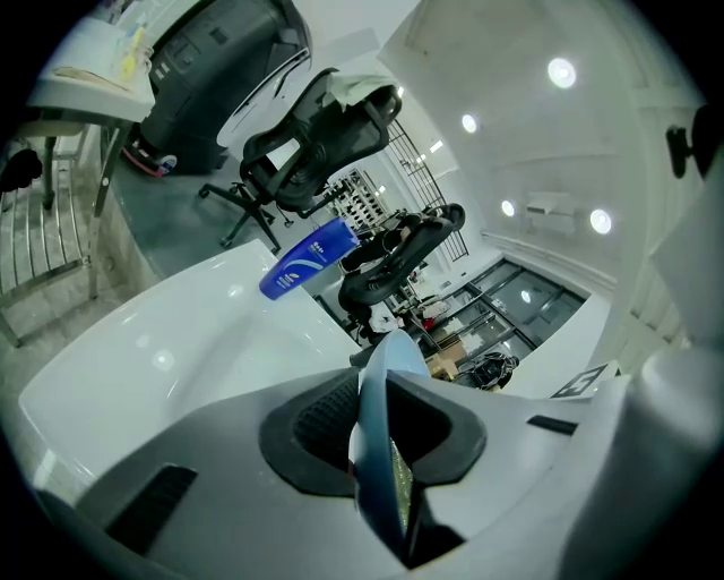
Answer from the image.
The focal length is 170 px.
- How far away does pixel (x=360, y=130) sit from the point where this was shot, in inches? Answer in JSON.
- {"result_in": 24.5}
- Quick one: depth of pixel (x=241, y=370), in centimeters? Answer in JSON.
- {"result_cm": 17.0}
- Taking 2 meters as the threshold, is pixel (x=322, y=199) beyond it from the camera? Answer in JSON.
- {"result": false}
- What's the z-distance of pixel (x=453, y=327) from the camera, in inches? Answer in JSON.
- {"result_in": 185.4}
